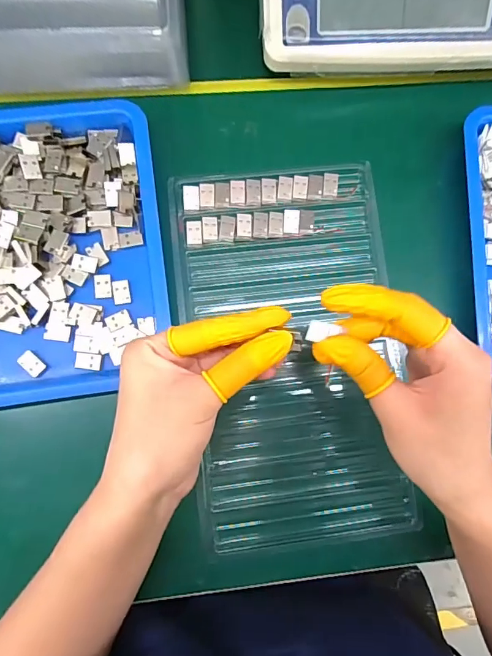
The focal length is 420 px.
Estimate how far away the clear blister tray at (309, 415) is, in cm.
33.0
